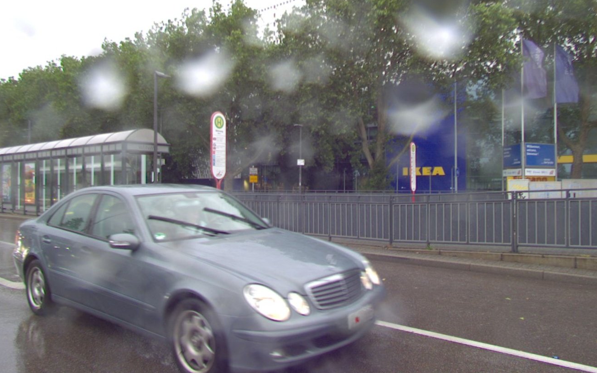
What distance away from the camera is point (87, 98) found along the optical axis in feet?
172

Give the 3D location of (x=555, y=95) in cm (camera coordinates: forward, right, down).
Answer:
(3097, 1721, -591)

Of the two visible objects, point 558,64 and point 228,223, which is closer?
point 228,223

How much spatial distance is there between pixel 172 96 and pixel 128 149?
92.1 feet

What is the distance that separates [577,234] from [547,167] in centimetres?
2700

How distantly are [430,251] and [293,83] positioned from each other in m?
28.2

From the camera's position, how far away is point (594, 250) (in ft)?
22.6

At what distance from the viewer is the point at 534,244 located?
23.1ft

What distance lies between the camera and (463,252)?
25.1 ft

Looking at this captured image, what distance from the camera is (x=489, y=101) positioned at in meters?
37.3

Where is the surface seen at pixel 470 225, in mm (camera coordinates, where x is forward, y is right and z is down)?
(7755, 2875, 630)

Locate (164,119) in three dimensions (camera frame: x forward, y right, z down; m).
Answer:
(49.82, -14.86, -7.24)

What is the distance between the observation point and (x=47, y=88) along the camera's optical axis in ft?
189

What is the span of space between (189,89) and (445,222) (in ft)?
120

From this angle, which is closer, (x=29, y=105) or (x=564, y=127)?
(x=564, y=127)

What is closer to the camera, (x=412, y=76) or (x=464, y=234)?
(x=464, y=234)

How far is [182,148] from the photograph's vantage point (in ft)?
161

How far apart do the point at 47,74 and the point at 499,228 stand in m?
68.9

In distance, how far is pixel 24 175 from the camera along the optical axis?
19686 mm

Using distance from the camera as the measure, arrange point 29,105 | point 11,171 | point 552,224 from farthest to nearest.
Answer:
1. point 29,105
2. point 11,171
3. point 552,224

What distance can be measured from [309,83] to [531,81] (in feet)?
46.6

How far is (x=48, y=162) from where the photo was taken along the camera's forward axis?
2207 centimetres

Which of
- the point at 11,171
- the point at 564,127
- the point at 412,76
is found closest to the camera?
the point at 11,171
